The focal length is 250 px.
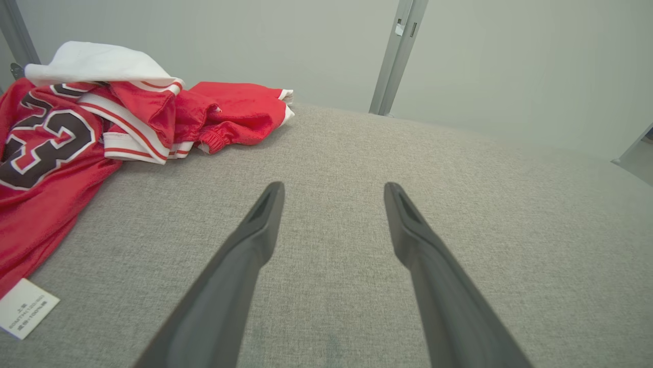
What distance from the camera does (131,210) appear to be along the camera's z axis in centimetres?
20.7

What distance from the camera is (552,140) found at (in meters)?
0.87

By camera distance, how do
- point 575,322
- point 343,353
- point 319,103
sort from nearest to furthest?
point 343,353, point 575,322, point 319,103

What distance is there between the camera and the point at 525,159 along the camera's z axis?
1.344ft

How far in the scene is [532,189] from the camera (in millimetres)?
330

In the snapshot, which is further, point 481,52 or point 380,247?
point 481,52

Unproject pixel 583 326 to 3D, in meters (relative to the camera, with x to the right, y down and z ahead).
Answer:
(0.215, 0.125, 0.194)

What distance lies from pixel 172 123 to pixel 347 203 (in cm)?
18.4

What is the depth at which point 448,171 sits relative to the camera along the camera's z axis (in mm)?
326

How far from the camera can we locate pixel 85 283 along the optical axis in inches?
6.35

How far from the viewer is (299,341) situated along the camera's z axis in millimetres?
160

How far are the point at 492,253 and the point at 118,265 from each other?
1.027ft

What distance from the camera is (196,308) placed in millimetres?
57

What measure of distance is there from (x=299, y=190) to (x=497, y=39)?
2.483 ft

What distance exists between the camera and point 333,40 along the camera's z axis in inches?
26.05

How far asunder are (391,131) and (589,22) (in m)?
0.75

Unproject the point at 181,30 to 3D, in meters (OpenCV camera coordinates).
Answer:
(-0.379, -0.383, 0.637)

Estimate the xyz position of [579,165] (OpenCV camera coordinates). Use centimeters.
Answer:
(46.6, -2.0, 43.9)

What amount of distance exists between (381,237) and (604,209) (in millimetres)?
358

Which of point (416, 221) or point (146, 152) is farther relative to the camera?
point (146, 152)

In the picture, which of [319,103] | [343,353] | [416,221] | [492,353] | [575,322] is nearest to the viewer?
[492,353]

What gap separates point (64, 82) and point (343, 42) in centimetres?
60.8

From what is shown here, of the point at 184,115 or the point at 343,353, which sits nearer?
the point at 343,353
